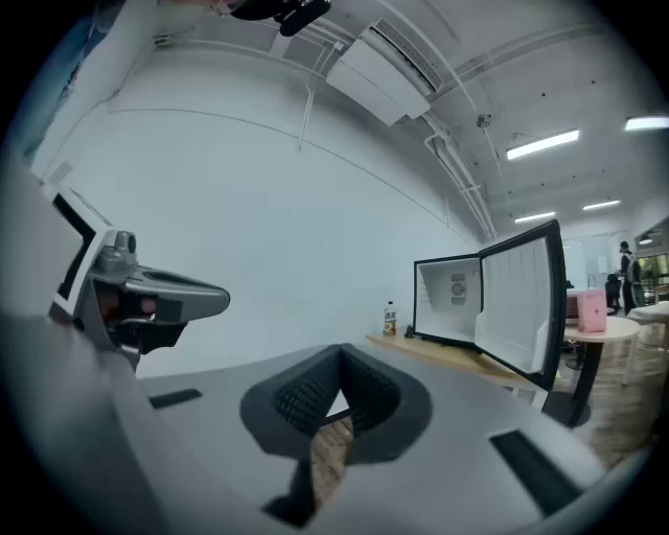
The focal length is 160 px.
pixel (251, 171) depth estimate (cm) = 80
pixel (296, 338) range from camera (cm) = 88
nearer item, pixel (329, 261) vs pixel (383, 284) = pixel (329, 261)
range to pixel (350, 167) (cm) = 124
